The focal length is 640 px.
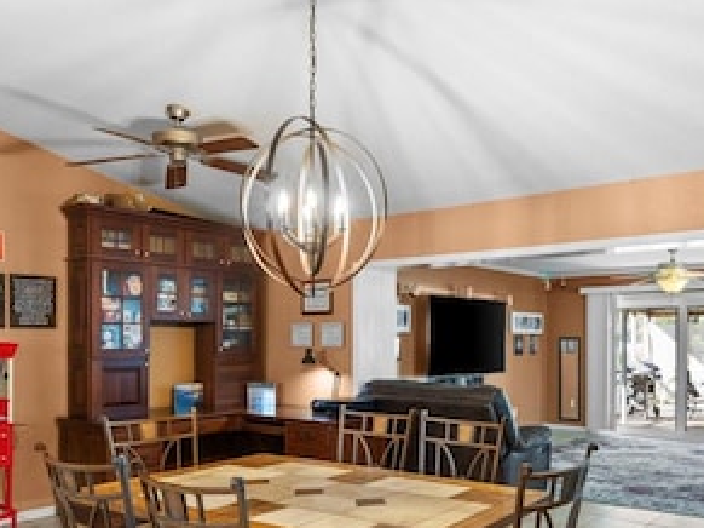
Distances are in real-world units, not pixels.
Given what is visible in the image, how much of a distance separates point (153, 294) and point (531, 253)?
3.12 meters

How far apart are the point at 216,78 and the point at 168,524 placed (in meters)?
2.95

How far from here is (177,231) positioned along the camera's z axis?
589 centimetres

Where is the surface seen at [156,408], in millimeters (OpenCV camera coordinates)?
(-1681, 1318, 5946)

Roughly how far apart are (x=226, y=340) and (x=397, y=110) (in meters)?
2.99

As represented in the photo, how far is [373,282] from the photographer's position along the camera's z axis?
5979mm

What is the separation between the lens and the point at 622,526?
423cm

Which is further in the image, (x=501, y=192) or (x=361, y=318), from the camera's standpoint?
(x=361, y=318)

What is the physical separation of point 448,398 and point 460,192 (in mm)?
1582

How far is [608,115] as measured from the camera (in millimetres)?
3604

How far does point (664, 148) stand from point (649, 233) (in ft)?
1.87

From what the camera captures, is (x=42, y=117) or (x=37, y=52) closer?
(x=37, y=52)

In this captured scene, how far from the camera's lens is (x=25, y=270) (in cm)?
532

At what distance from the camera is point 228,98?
14.2 feet

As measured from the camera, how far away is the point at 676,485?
17.7 ft

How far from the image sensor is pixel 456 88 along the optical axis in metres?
3.77

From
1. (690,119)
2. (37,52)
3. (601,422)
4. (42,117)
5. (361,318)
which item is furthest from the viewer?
(601,422)

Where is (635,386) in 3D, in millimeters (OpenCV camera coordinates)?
(4432, 1893, 9284)

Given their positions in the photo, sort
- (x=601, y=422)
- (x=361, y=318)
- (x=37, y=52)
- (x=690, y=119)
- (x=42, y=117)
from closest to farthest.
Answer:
1. (x=690, y=119)
2. (x=37, y=52)
3. (x=42, y=117)
4. (x=361, y=318)
5. (x=601, y=422)

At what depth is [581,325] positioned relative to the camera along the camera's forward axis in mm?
9492

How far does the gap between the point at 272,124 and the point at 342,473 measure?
8.39 feet

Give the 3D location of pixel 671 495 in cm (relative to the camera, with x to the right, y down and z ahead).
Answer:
(281, 202, 506)

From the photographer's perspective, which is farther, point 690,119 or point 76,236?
point 76,236
